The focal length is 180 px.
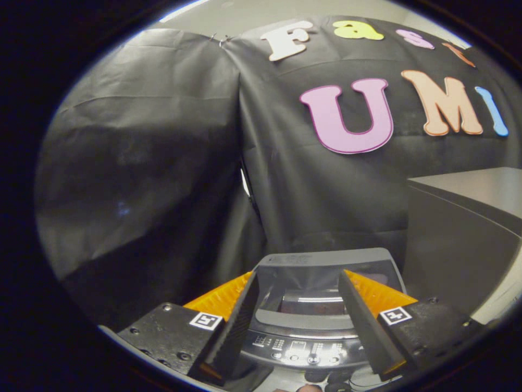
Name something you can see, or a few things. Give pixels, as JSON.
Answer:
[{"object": "lid", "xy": [322, 261]}, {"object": "grey cabinet", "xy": [468, 229]}, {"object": "washer", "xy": [322, 305]}, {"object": "control panel", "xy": [303, 348]}]

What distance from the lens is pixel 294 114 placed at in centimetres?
30.6

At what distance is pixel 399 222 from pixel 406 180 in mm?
92

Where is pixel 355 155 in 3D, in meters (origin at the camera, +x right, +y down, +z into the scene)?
(0.162, -0.085, 0.274)

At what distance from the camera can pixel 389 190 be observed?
256 mm

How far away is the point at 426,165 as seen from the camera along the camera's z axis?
0.21 metres

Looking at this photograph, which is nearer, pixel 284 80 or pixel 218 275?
pixel 284 80

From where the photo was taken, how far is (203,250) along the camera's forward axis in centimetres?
34.4

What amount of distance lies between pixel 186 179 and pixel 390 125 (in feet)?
1.27

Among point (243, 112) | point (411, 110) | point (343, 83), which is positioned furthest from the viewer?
point (243, 112)

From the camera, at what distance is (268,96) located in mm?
314

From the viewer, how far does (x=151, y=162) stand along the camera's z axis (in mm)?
272

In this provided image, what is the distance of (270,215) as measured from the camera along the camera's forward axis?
14.22 inches

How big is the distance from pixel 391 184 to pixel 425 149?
10.3cm

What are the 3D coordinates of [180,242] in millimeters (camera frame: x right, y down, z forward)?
(-168, 103, 328)

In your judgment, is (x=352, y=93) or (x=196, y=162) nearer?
(x=352, y=93)

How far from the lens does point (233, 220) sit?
36.1cm

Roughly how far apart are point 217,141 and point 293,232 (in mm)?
266
